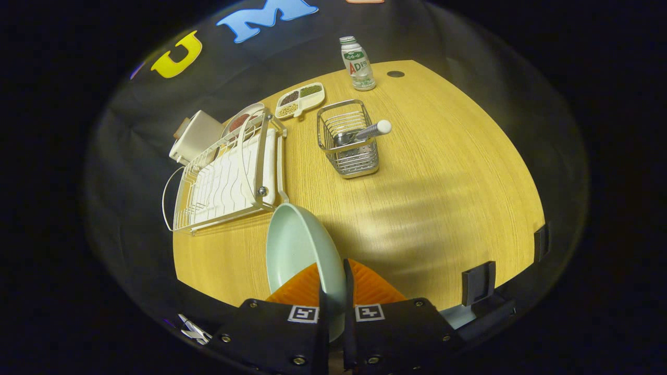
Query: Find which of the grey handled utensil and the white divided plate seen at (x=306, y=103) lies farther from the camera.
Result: the white divided plate
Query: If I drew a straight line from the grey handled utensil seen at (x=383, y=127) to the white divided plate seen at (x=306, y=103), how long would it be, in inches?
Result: 14.8 in
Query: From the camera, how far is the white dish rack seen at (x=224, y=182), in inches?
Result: 14.9 in
